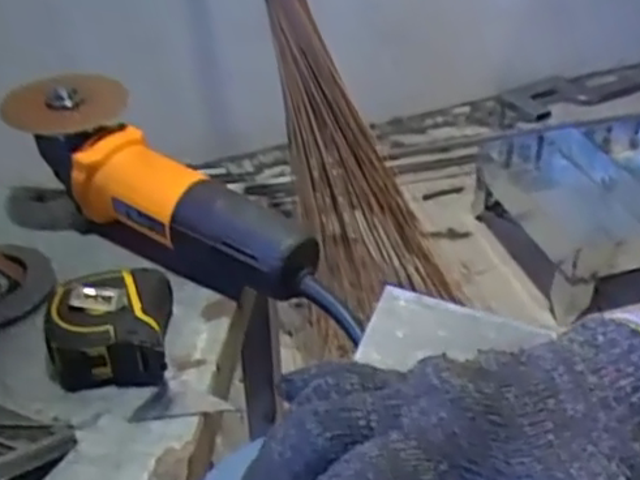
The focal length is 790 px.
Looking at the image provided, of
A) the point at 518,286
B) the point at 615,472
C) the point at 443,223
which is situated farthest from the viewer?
the point at 443,223

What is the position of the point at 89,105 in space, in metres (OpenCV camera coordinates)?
(-0.185, -0.109, 0.645)

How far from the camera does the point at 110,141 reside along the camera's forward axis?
609 mm

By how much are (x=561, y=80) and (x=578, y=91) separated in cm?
6.5

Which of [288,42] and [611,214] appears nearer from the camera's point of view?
[288,42]

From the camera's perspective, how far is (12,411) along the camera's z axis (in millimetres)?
489

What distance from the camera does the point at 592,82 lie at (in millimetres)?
2124

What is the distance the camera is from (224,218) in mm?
564

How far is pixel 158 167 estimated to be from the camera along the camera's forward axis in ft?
2.011

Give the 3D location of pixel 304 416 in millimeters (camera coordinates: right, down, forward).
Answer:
(-6, 69, 310)

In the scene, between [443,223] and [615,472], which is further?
[443,223]

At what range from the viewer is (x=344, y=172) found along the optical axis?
1287mm

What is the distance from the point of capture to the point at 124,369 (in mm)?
503

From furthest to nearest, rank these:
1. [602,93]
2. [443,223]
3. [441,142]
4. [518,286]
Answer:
1. [602,93]
2. [441,142]
3. [443,223]
4. [518,286]

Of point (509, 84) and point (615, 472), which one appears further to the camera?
point (509, 84)

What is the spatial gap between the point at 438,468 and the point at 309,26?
3.717ft

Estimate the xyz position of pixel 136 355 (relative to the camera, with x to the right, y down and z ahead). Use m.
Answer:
(-0.114, 0.072, 0.498)

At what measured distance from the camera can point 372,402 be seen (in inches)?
12.40

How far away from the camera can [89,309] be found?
514 mm

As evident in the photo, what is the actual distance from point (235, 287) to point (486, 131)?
4.706ft

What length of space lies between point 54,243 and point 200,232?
0.445 ft

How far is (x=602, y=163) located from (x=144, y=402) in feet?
4.271

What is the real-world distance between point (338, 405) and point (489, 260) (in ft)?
4.026
